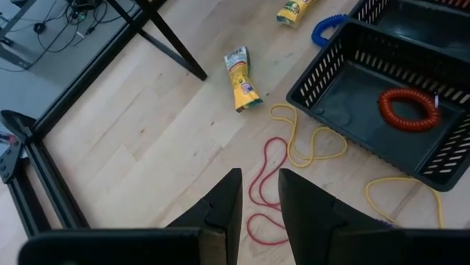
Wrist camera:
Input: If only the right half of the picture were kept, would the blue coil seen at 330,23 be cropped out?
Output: no
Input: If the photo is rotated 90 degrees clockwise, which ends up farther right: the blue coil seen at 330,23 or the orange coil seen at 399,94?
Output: the blue coil
